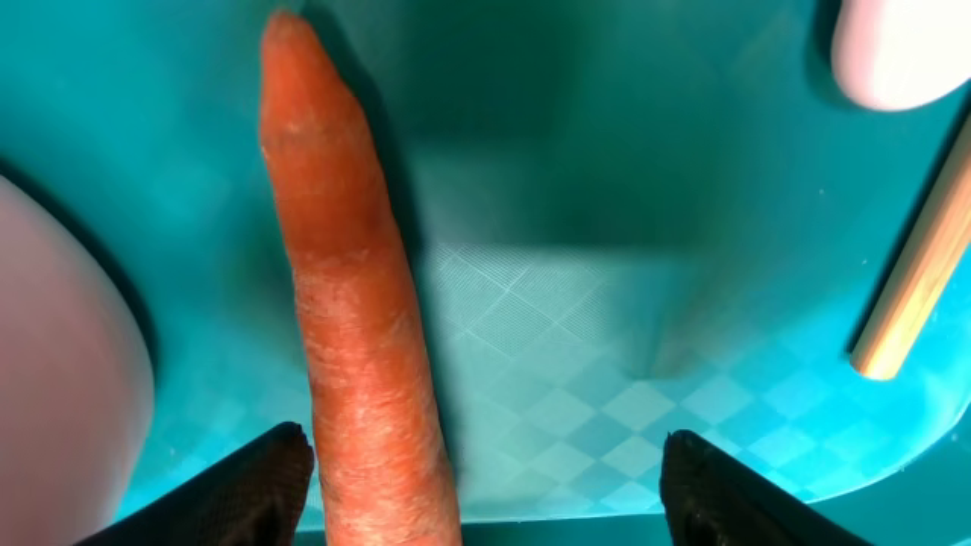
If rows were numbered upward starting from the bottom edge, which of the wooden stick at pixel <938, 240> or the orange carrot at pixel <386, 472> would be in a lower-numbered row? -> the orange carrot
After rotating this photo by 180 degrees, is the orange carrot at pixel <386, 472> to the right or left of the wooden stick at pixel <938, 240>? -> right
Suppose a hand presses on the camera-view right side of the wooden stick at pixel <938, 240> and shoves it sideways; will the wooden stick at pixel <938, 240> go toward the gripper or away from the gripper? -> toward the gripper
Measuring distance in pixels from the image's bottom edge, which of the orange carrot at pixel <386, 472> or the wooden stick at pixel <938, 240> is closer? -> the orange carrot
